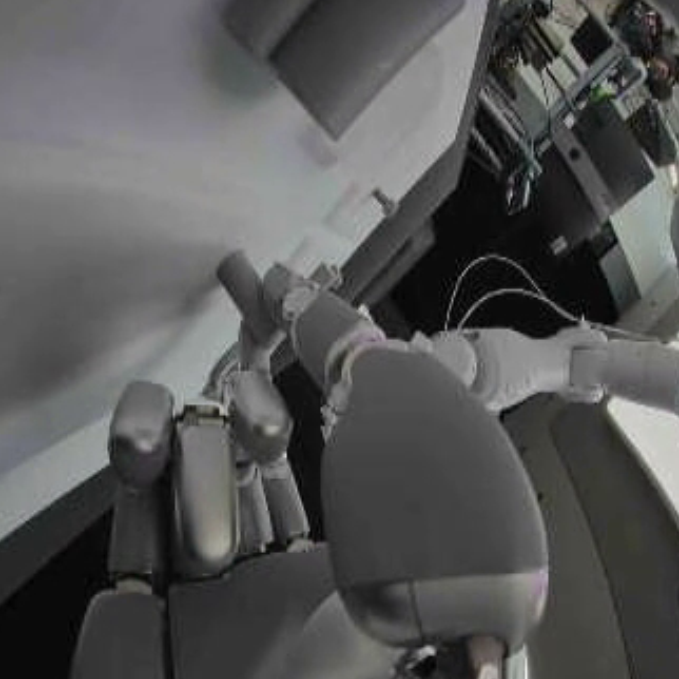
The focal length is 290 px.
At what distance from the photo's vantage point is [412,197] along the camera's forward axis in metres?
0.381

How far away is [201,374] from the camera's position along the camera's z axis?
236mm

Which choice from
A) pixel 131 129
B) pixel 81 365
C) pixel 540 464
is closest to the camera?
pixel 131 129

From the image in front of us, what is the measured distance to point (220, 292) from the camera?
0.168 m

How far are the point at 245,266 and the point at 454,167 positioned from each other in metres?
0.470

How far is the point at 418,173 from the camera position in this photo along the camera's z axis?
1.015ft

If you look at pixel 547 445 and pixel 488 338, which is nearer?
pixel 488 338

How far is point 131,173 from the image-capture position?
0.226 feet

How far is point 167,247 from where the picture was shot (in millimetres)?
105

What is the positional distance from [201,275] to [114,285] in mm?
52

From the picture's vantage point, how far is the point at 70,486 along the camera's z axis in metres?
0.143

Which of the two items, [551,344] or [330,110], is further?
[551,344]

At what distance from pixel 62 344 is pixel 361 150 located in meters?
0.180

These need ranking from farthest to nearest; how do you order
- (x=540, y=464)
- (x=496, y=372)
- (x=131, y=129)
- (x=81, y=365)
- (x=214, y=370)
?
(x=540, y=464)
(x=496, y=372)
(x=214, y=370)
(x=81, y=365)
(x=131, y=129)

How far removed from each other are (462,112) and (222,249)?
28.0cm

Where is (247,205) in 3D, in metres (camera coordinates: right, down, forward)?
(-0.044, -0.053, 0.130)

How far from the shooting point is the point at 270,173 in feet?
0.415

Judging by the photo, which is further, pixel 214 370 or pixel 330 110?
pixel 214 370

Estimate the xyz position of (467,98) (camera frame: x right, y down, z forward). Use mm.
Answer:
(129, -195, 236)

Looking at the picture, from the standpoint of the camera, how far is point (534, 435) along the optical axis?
288.3cm

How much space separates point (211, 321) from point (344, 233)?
14.3 cm

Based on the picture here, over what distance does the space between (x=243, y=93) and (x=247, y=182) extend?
0.039 meters

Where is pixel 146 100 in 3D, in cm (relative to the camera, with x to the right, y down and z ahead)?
(-5.1, -5.5, 5.7)
